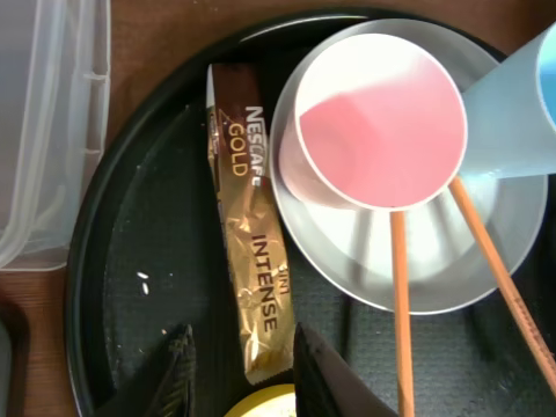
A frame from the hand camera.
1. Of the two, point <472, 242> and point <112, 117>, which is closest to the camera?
point <112, 117>
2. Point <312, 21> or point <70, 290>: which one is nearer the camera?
point <70, 290>
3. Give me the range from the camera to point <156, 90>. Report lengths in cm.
roughly 21 centimetres
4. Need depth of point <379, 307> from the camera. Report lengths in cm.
roughly 22 centimetres
